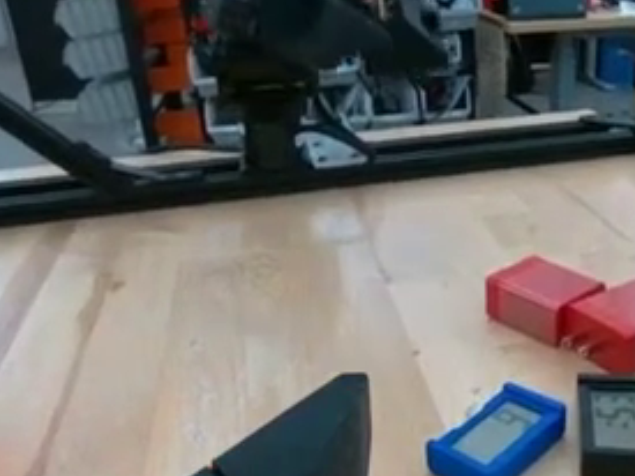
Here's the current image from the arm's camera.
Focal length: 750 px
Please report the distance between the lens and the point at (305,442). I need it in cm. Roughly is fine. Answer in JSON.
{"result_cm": 8}
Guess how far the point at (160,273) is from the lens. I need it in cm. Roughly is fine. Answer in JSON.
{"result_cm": 56}
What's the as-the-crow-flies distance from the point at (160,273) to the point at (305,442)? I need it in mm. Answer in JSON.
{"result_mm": 490}
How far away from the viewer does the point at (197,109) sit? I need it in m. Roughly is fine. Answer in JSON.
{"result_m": 2.62}
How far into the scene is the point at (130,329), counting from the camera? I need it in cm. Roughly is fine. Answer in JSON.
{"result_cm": 48}
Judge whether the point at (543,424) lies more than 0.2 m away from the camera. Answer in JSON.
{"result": true}
